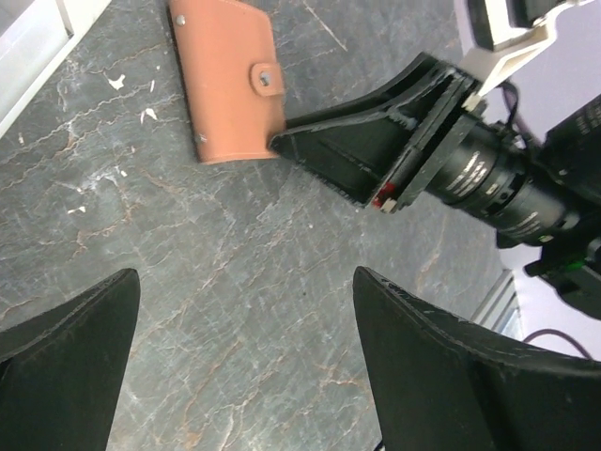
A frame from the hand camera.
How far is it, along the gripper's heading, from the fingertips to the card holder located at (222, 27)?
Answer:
Roughly 18.4 cm.
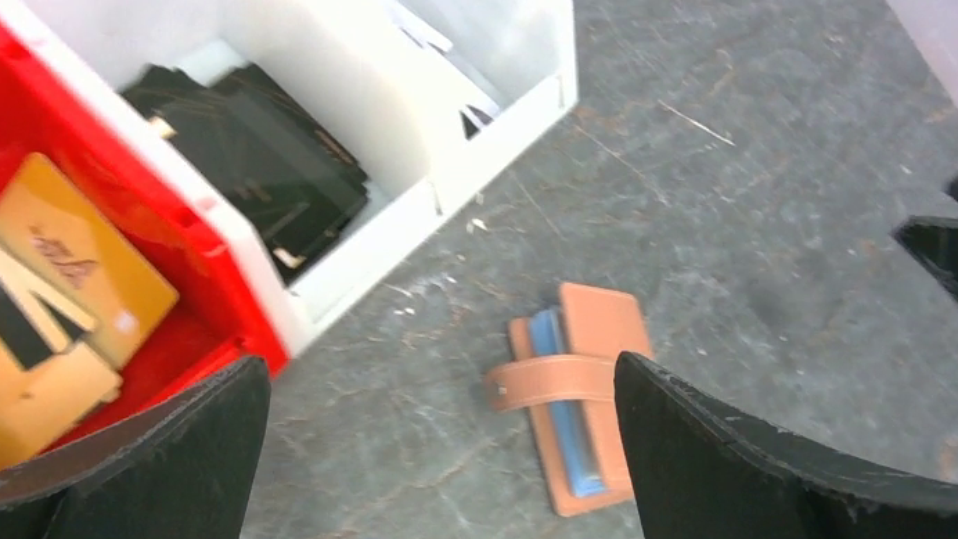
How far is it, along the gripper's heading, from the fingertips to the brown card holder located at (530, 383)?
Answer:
Roughly 6.8 cm.
